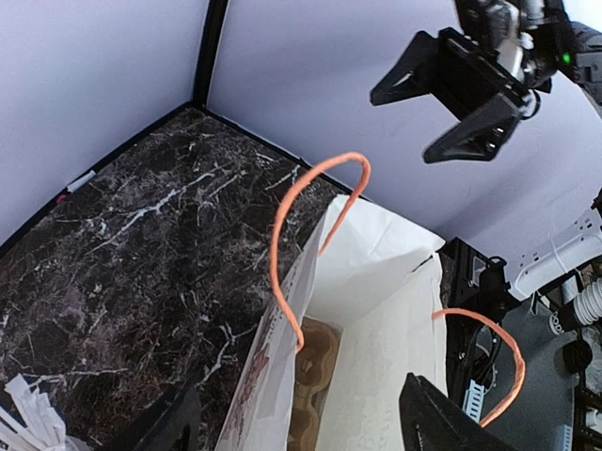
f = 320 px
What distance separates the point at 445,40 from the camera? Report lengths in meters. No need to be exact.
0.22 m
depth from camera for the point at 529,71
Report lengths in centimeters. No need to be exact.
21 cm
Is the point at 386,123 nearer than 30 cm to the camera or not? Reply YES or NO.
NO
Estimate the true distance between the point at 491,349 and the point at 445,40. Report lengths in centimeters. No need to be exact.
58 cm
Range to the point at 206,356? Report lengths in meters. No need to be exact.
0.40 m
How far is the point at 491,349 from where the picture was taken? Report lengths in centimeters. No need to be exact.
53 cm
